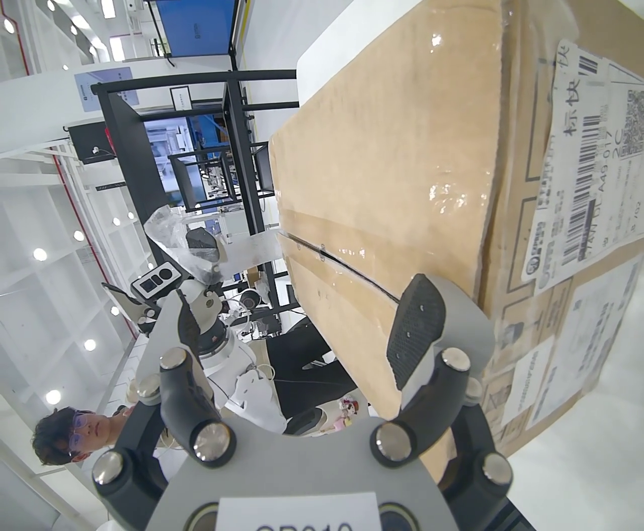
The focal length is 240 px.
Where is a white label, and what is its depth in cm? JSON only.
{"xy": [343, 511], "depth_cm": 4.5}
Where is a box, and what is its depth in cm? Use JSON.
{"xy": [430, 146], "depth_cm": 8.4}
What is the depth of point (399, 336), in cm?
9.5
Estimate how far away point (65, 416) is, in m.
0.77
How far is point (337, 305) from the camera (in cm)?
21.6
